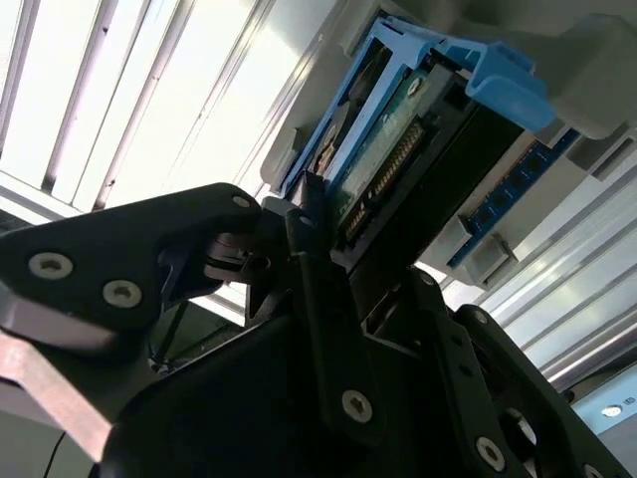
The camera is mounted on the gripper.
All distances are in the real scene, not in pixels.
Compute the norm of the vector from the spot at (x=534, y=339) to the spot at (x=214, y=336). No need to be exact. Don't use digits. -> one thousand ninety-six millimetres
Could you check which is nearer to the camera, the spot at (x=214, y=336) or the spot at (x=364, y=369)? -> the spot at (x=364, y=369)
What's the 3D distance the spot at (x=587, y=216) to the spot at (x=354, y=189)? No need to be exact. Don't use digits. -> two hundred seventy millimetres
How far is the spot at (x=617, y=198) from where the picture was taken? No need to be exact. Don't use digits. -> three hundred millimetres
Which lies at a shorter distance from the camera: the spot at (x=587, y=216) or the spot at (x=534, y=339)? -> the spot at (x=587, y=216)
The spot at (x=40, y=248) — depth? No need to be exact. Don't use digits. -> sixty-eight millimetres
